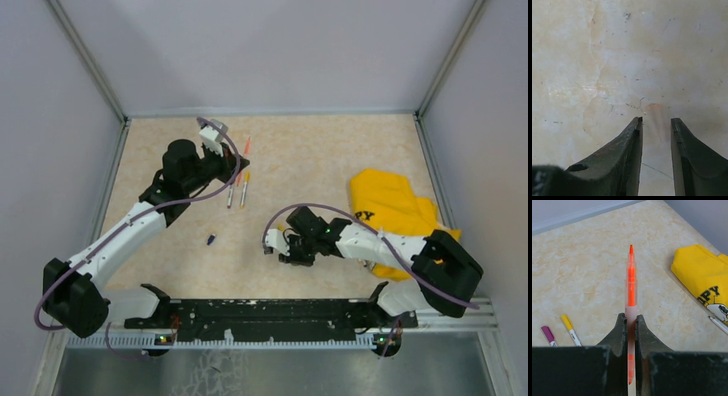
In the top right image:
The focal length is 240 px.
Q1. fingertips to the faint translucent orange-pink cap at column 656, row 115, forward component along the tool axis only? Reply in plain English.
A1. Along the gripper's pointing direction, the faint translucent orange-pink cap at column 656, row 115 lies ahead of the fingertips by 1.2 cm.

Q2. Determine the left-right offset of the faint translucent orange-pink cap at column 656, row 115 from the fingertips. Reply in plain English.
A2. Laterally, the faint translucent orange-pink cap at column 656, row 115 lies away from the gripper tips by 0.1 cm to the left.

